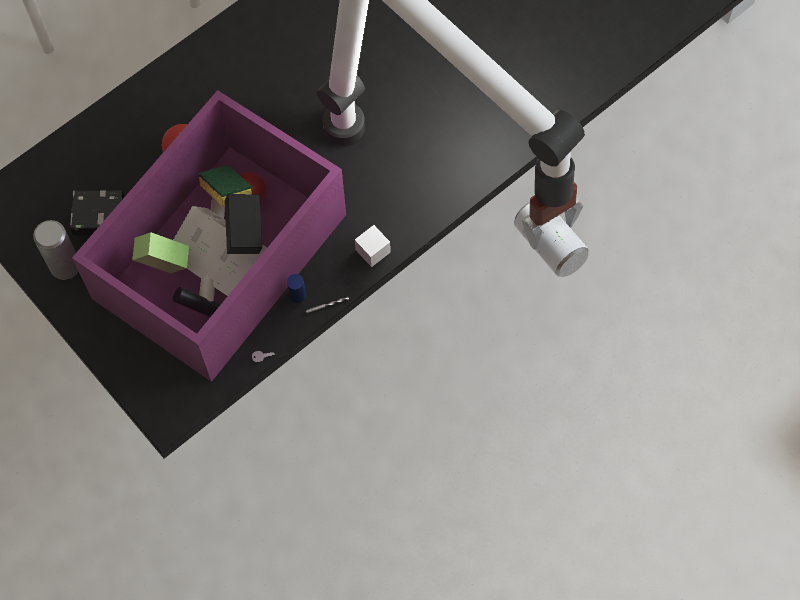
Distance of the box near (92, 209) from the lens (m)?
2.76 metres
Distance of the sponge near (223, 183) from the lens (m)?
2.70 metres
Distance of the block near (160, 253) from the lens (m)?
2.62 metres
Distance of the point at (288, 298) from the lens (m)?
2.72 metres
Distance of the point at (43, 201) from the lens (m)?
2.80 metres
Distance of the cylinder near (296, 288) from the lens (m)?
2.67 metres
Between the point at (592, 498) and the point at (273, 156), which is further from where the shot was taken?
The point at (592, 498)
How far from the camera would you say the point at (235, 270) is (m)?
2.66 metres
